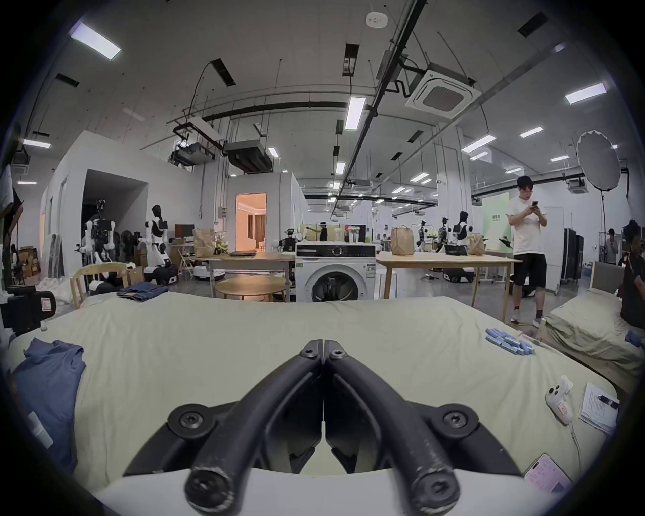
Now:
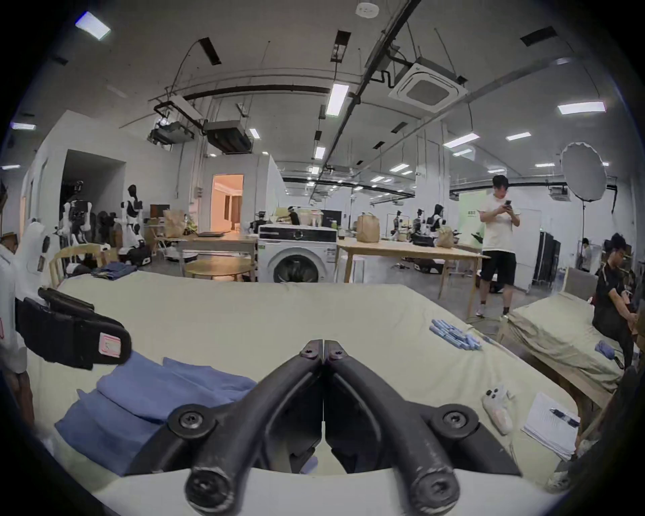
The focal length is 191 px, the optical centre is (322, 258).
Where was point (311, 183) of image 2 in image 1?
[332, 199]
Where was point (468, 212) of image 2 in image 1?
[493, 217]
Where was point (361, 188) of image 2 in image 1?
[382, 201]
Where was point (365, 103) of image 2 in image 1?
[382, 115]
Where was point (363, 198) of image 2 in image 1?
[385, 210]
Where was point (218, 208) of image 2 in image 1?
[242, 227]
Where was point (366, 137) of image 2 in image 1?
[383, 149]
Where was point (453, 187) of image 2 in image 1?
[473, 192]
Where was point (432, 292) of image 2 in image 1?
[465, 302]
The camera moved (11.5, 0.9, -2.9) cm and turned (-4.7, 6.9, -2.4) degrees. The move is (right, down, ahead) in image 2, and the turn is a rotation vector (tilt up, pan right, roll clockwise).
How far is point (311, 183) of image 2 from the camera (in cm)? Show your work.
In image 1: (332, 199)
Lens distortion: small
Corrected for the turn = (332, 199) rotated by (4.7, -6.9, 2.4) degrees = (312, 181)
Disparity in y = 181 - 183 = -2 px, too small to triangulate
Depth ~ 782.5 cm
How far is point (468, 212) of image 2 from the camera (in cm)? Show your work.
In image 1: (493, 217)
Lens distortion: too large to triangulate
Depth ~ 385.0 cm
